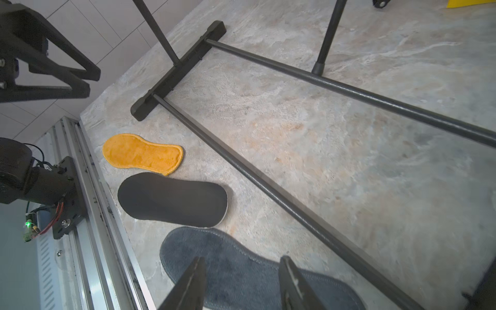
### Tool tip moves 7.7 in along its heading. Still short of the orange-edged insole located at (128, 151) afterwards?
yes

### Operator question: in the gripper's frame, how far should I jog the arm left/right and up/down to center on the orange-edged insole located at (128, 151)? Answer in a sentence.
The gripper should go 9.9 in left and 2.4 in down.

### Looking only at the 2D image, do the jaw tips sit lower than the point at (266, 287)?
No.

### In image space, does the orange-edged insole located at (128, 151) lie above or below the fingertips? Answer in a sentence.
The orange-edged insole located at (128, 151) appears above the fingertips in the shot.

